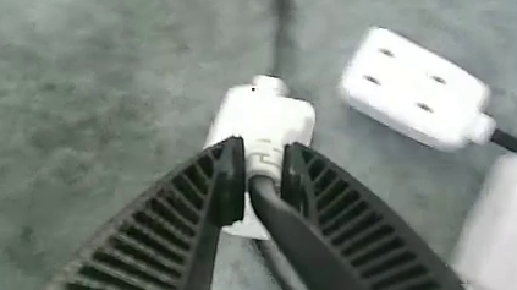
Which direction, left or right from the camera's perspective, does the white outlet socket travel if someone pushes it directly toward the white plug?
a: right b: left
b
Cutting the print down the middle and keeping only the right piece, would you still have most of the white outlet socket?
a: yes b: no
a
